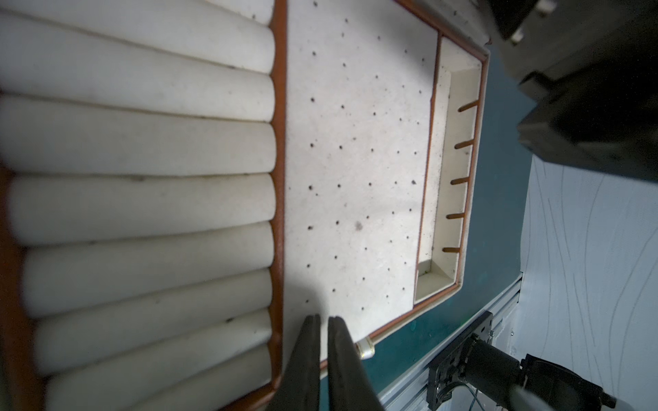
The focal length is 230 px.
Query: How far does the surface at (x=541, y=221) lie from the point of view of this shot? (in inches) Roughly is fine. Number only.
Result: 20
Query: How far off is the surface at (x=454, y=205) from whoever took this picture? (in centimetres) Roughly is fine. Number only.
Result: 18
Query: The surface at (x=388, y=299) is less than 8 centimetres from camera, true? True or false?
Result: false
